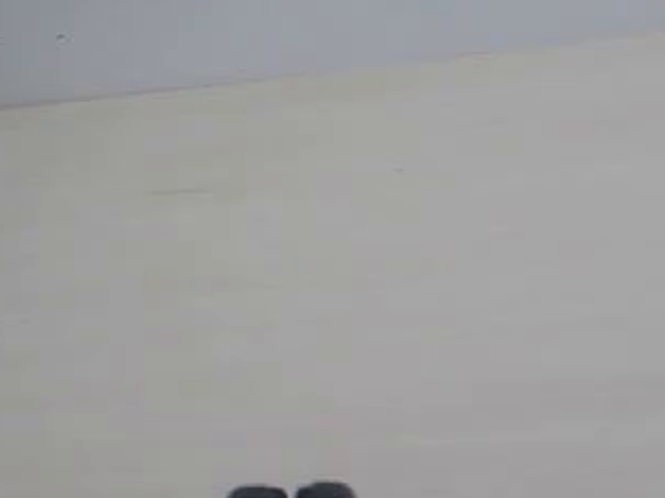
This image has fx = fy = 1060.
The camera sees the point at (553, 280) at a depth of 47.0 centimeters.
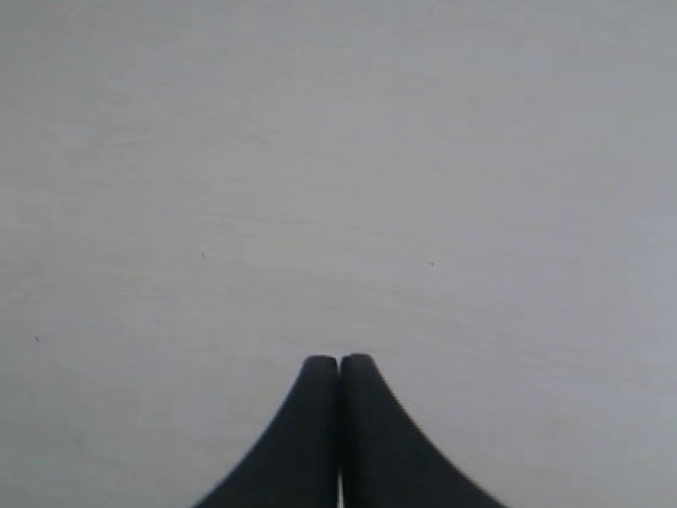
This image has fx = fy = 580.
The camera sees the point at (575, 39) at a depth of 29.2 centimeters.
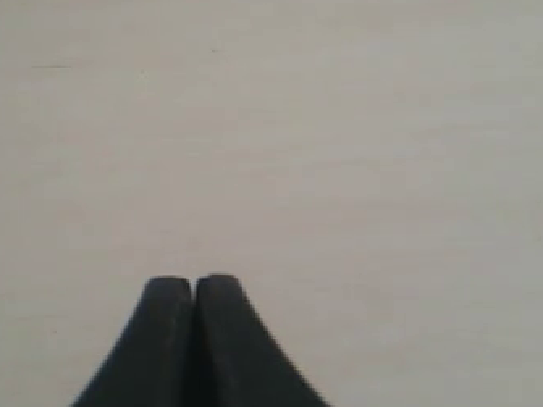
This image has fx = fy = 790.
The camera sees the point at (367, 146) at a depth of 46.1 centimeters.
